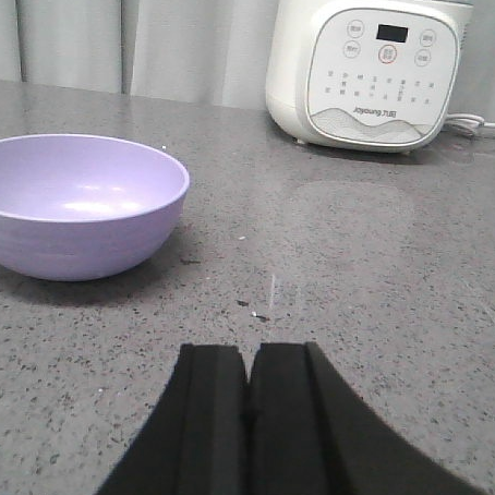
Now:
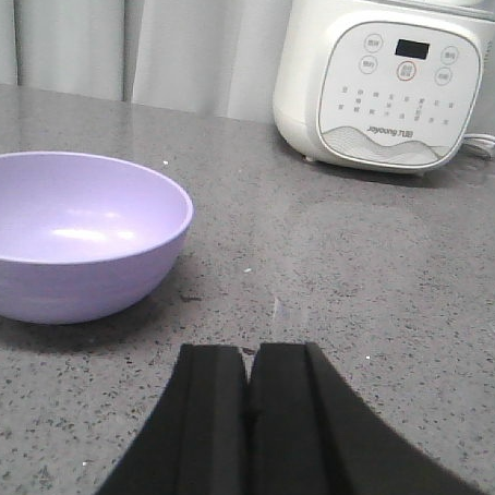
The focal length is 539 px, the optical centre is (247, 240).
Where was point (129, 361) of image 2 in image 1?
[136, 311]
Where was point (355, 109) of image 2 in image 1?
[341, 92]
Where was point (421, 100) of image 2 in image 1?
[403, 81]
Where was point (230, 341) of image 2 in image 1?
[226, 295]
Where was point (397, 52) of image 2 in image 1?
[378, 37]
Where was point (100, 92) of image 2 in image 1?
[101, 85]
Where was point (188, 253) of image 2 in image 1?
[186, 224]
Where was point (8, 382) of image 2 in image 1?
[31, 329]
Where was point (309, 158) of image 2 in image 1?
[300, 141]
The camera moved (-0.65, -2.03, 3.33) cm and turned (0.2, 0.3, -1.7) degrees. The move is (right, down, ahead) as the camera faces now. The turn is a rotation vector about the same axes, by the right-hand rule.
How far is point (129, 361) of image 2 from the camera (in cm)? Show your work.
In image 1: (136, 311)
Lens distortion: small
Without the rotation = (136, 311) rotated by (-0.2, -0.3, 1.7) degrees = (131, 310)
Shift in y = 310 - 361 = -51 px
Pixels from centre = 310 - 240 = 70 px
Depth = (focal length * move down - pixels from centre * move ahead) / shift = (539 * (-2.03) - 70 * 3.33) / (-51) = (-1094.17 - 233.1) / (-51) = -1327.27 / (-51) = 26.0 cm
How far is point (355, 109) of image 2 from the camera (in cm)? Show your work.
In image 1: (341, 92)
Lens distortion: small
Without the rotation = (341, 92) rotated by (-0.2, -0.3, 1.7) degrees = (342, 97)
Shift in x = 342 - 355 = -13 px
Pixels from centre = 342 - 247 = 95 px
Depth = (focal length * move right - pixels from centre * move ahead) / shift = (539 * (-0.65) - 95 * 3.33) / (-13) = (-350.35 - 316.35) / (-13) = -666.7 / (-13) = 51.3 cm
